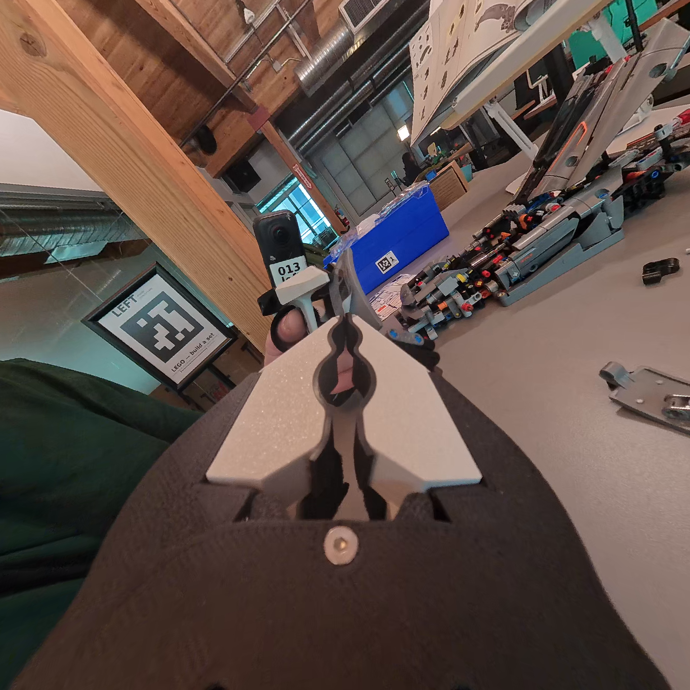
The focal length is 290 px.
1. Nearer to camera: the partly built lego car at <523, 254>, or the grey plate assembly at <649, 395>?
The grey plate assembly.
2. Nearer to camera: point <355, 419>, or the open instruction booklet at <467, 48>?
Point <355, 419>.
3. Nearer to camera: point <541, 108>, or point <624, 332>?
Point <624, 332>.
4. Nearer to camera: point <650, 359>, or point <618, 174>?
Point <650, 359>.
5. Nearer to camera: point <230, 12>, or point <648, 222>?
Point <648, 222>.
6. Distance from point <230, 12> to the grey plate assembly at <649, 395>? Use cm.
498.8 centimeters.
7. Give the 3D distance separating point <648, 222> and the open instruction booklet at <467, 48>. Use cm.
37.9 centimeters.
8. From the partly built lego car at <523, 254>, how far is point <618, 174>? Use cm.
8.6 centimeters.
